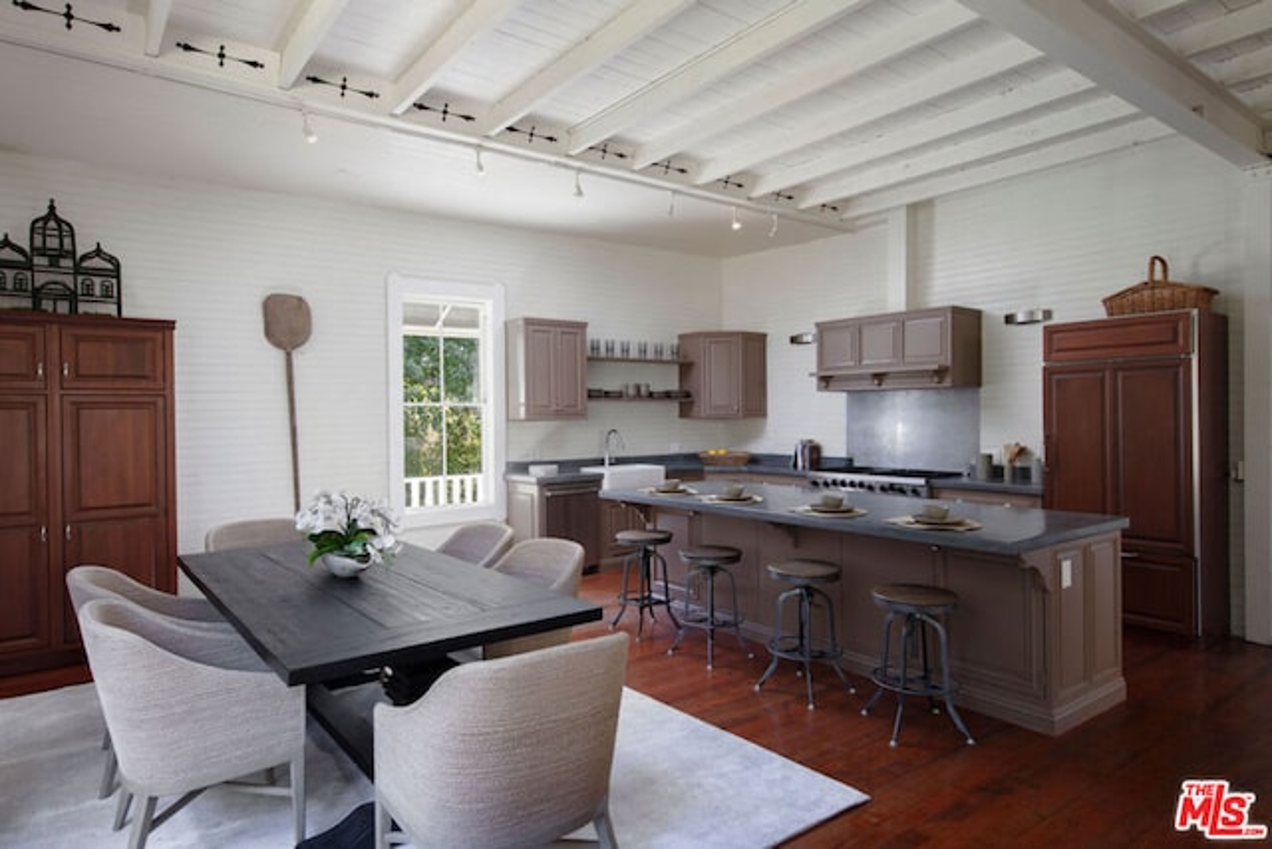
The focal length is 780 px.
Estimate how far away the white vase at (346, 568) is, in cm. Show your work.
Opposite edges: (321, 559), (367, 569)
Actual span ≈ 19.8 cm
Span in pixels = √((367 − 321)² + (569 − 559)²) = 47 px
Depth = focal length × actual span ÷ span in pixels = 780 × 19.8 ÷ 47 = 328.6 cm
